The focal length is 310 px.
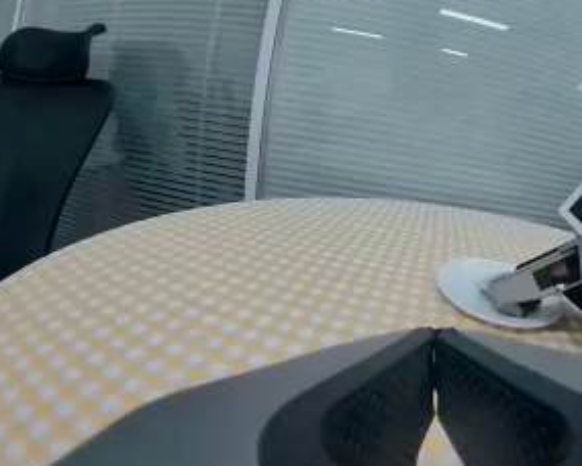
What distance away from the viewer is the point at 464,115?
64.3 centimetres

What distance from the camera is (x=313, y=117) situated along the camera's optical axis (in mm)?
759

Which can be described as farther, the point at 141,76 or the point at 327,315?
the point at 141,76

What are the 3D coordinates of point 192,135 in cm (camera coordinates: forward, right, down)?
(87.7, -28.1, -25.7)

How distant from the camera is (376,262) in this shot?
38.7 centimetres

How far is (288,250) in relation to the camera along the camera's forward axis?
41.5 cm

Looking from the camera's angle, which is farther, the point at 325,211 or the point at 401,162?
the point at 401,162

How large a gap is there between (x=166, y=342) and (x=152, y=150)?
2.651 ft

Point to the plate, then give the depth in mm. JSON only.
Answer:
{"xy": [476, 285], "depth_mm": 305}

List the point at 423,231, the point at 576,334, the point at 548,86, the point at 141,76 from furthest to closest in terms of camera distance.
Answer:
the point at 141,76
the point at 548,86
the point at 423,231
the point at 576,334

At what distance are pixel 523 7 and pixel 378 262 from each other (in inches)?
29.95

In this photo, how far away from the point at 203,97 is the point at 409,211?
62.6 centimetres

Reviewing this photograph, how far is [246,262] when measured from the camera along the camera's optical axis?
0.380m

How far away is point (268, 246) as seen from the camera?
42.2cm

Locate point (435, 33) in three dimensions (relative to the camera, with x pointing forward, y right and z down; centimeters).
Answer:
(59.3, 31.9, -48.9)

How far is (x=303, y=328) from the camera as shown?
275 mm

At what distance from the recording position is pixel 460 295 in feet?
0.948

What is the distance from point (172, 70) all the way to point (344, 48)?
0.484m
